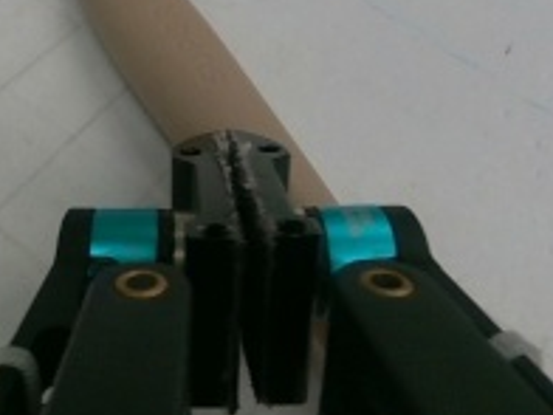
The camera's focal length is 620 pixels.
Which is the closer of the two, point (244, 190) or point (167, 83)? Format: JSON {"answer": "point (244, 190)"}
Quick one: depth of point (170, 142) in mm? Format: JSON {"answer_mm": 120}
Give me the depth of point (495, 139). (Unit: mm) Format: JSON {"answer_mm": 154}
Camera distance of point (150, 136) in mm? Format: JSON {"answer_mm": 125}
Relative to point (150, 244), how far back does point (32, 38) sit in mm? Format: JSON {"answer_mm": 50}
